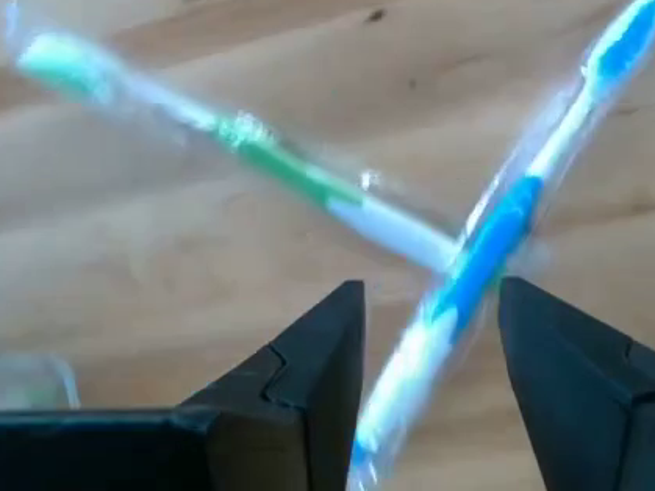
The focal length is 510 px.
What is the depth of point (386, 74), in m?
0.168
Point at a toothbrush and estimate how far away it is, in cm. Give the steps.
Position in the image: (60, 60)
Opposite edges: (28, 42), (458, 249)
Apparent size = √((458 − 28)² + (249 − 42)²) = 477 px
Real size ≈ 17.1 cm
Distance = focal length × real size ÷ apparent size = 510 × 17.1 ÷ 477 = 18.3 cm
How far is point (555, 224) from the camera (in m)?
0.172
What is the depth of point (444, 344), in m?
0.179
